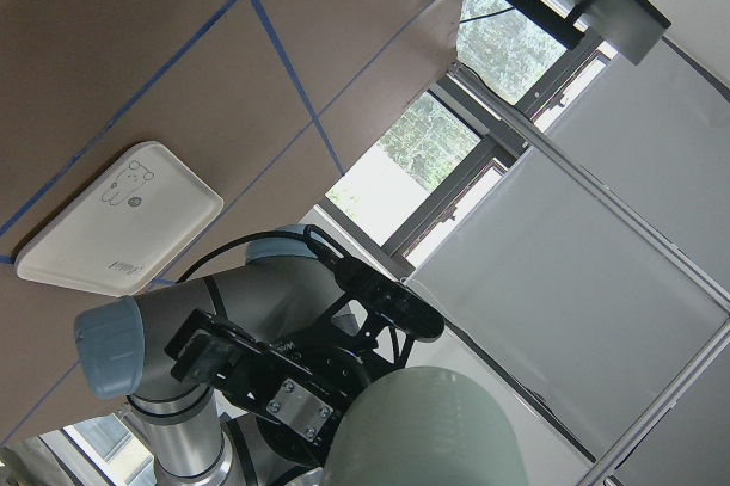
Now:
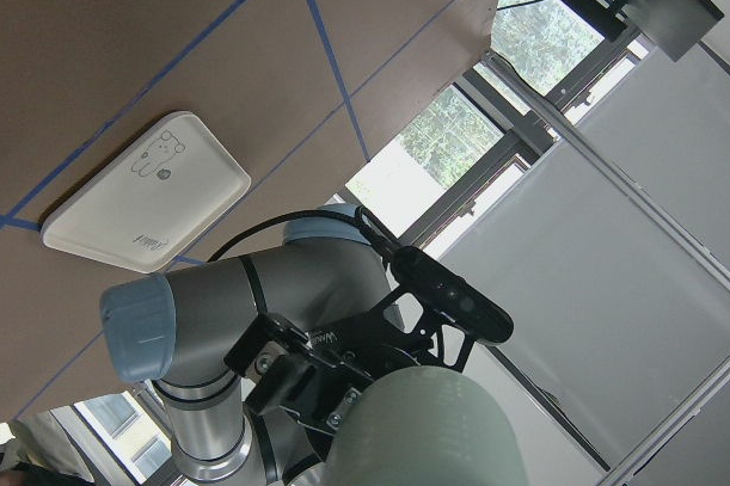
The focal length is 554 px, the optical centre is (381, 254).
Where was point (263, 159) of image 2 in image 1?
[235, 180]
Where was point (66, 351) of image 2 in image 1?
[48, 378]
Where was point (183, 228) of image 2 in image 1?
[158, 252]
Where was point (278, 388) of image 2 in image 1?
moved
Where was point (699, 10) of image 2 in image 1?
[647, 19]
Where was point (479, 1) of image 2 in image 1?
[441, 17]
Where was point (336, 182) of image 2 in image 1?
[311, 196]
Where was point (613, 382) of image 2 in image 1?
[599, 379]
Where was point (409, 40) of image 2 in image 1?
[373, 58]
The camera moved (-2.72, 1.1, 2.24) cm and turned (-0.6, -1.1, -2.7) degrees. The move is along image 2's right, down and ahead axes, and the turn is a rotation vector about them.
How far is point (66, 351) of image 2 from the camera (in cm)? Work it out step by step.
In image 1: (48, 378)
Lens distortion: small
With the camera's turn undone = (48, 378) rotated by (0.6, 1.1, 2.7) degrees = (58, 355)
Parallax in x = 58 - 66 = -8 px, too small to triangulate
Depth by eye ≈ 90.5 cm
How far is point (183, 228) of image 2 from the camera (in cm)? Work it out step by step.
In image 1: (158, 252)
Lens distortion: small
With the camera's turn undone = (158, 252) rotated by (0.6, 1.1, 2.7) degrees = (171, 236)
Parallax in x = 171 - 183 = -12 px
Pixels from centre = 171 - 381 = -210 px
Depth = (focal length * move right - pixels from centre * move ahead) / parallax = (554 * (-2.72) - (-210) * 2.24) / (-12) = (-1506.88 - (-470.4)) / (-12) = -1036.48 / (-12) = 86.4 cm
